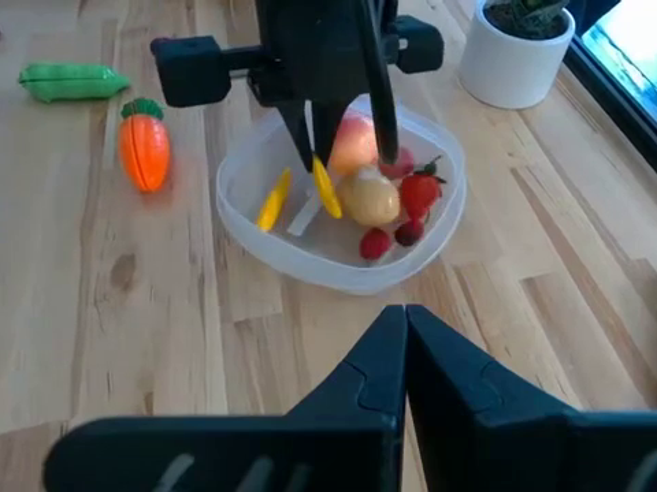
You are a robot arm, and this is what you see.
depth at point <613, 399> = 28.8 cm
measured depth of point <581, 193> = 40.0 cm
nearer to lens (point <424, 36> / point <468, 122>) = point <424, 36>
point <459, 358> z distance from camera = 7.4 cm
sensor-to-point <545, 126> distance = 45.8 cm
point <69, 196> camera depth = 38.4 cm
